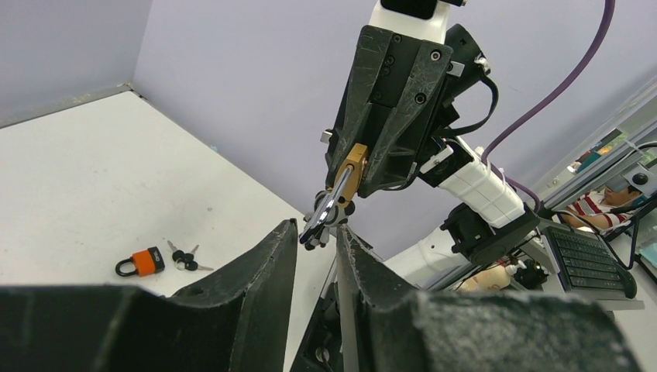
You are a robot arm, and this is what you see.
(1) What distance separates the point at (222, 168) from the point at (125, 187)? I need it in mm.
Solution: About 245mm.
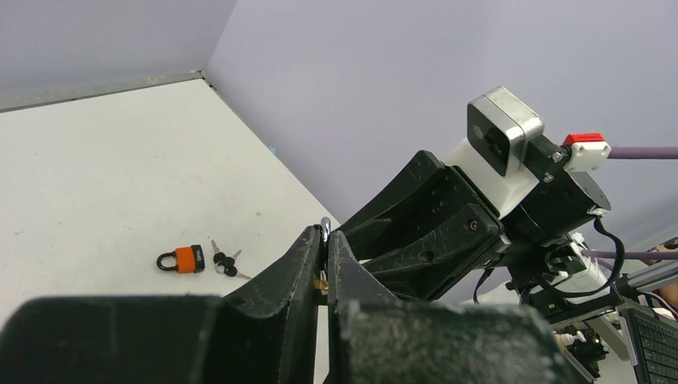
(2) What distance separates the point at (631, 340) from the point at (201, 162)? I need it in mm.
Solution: About 881mm.
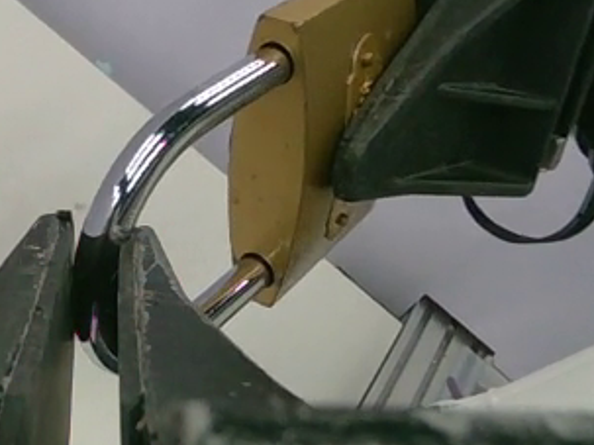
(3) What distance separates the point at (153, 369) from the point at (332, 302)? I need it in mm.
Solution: About 823mm.
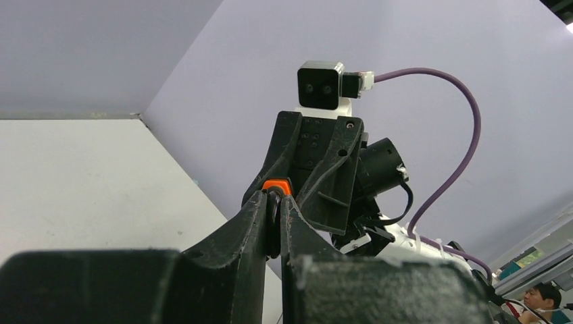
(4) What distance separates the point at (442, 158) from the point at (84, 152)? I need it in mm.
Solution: About 866mm.
